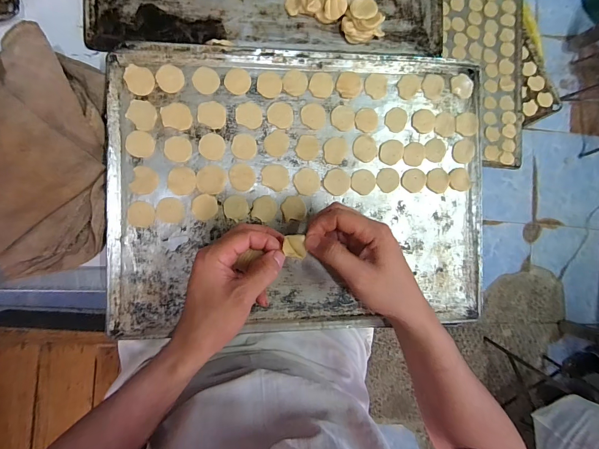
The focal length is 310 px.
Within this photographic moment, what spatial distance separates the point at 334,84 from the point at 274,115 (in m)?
0.085

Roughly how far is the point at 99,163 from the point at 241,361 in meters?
0.307

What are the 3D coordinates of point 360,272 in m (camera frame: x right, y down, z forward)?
(0.057, 0.045, 0.293)

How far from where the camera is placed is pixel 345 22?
1.281 ft

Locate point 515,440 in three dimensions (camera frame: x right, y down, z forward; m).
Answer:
(0.240, 0.241, 0.361)

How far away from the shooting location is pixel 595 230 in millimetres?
1388

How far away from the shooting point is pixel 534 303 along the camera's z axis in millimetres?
1351

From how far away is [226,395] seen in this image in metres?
0.341

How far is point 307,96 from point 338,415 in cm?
36.8

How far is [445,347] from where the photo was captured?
0.325 meters

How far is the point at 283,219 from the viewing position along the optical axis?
0.380m

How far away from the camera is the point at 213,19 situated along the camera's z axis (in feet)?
1.268

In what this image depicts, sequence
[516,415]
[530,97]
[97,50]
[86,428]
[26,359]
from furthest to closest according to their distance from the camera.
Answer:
[516,415], [26,359], [530,97], [97,50], [86,428]

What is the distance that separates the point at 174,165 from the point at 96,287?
0.565 feet

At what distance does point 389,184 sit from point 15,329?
110.9 cm

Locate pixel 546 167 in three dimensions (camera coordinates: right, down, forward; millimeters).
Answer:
(1031, -241, 1337)

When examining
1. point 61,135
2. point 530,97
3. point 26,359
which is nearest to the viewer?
point 61,135

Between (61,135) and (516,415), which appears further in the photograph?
(516,415)

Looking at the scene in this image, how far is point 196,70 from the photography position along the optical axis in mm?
361

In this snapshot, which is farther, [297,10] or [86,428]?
[297,10]

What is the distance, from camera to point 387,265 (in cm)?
29.7

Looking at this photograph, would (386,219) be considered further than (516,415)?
No

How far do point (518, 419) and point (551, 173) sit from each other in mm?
1028
